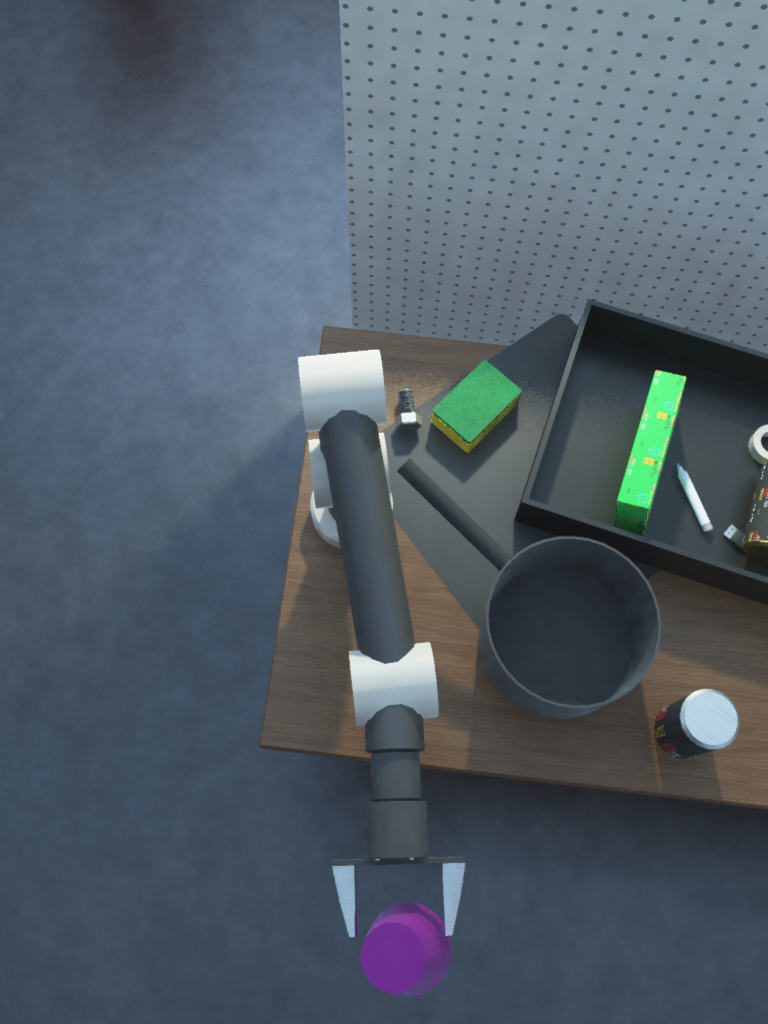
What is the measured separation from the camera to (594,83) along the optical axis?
1.357 meters

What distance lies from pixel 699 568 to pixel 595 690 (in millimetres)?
197

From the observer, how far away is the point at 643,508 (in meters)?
1.240

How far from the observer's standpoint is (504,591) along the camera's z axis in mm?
1301

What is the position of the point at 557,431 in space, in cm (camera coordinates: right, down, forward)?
(23.1, -10.7, 137.2)

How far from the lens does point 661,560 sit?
1.285 meters

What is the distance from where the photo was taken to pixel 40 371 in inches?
87.16

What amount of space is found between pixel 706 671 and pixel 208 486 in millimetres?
1175

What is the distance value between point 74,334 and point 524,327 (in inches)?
38.53

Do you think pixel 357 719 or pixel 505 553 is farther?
pixel 505 553

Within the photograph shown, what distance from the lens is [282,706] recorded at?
1257mm

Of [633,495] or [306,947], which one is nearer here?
[633,495]

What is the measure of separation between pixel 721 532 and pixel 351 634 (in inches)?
19.44

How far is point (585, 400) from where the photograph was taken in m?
1.387

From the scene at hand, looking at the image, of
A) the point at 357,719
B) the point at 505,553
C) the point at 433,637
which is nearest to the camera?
the point at 357,719

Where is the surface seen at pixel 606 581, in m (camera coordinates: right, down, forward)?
(0.278, 0.087, 1.290)

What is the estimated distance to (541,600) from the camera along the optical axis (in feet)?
4.257
